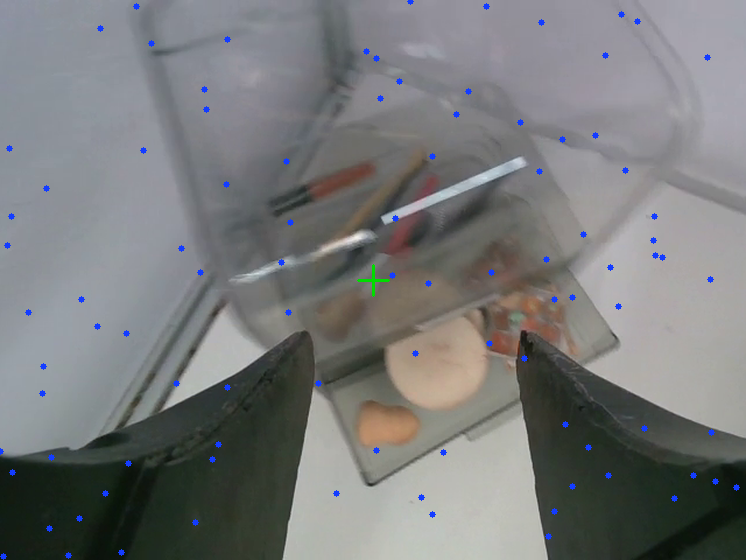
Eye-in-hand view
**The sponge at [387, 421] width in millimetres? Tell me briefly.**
The width of the sponge at [387, 421] is 33 millimeters.

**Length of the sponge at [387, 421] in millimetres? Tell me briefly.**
The estimate for the length of the sponge at [387, 421] is 52 millimeters.

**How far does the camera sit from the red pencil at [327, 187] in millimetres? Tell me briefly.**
From the lens, the red pencil at [327, 187] is about 457 millimeters away.

